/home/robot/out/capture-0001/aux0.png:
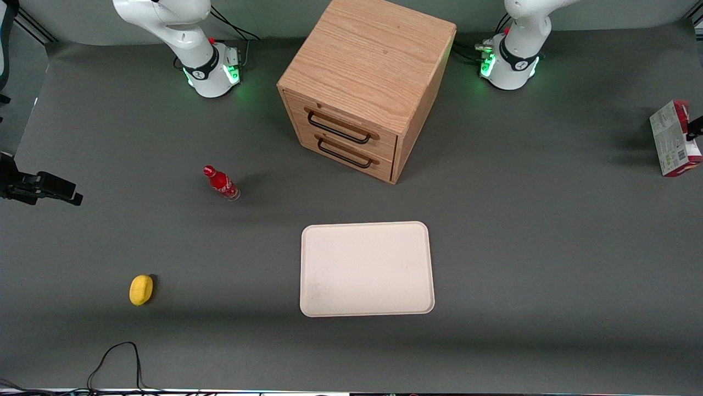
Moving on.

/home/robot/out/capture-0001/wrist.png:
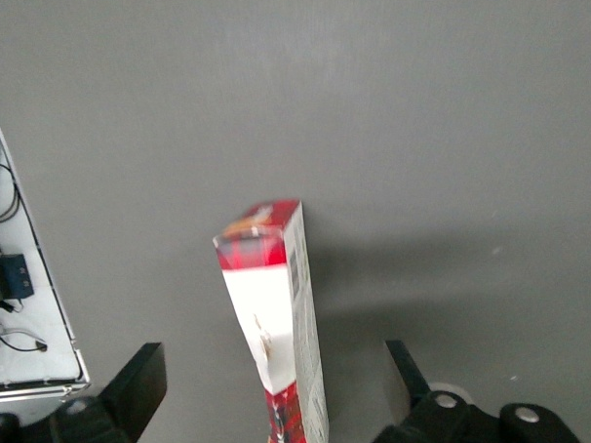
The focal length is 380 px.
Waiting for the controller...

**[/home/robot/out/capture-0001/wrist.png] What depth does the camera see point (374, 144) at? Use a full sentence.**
The distance from the camera to point (374, 144) is 0.288 m.

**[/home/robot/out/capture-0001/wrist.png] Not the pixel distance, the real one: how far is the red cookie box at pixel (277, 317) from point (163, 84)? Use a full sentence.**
Taking depth into account, the red cookie box at pixel (277, 317) and point (163, 84) are 0.208 m apart.

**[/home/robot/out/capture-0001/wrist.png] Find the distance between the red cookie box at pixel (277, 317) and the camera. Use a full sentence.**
In camera coordinates, the red cookie box at pixel (277, 317) has a depth of 0.213 m.

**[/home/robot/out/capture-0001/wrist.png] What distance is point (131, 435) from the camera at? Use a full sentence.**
The distance from the camera to point (131, 435) comes out to 0.118 m.

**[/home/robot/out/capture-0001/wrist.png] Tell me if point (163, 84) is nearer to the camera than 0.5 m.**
yes

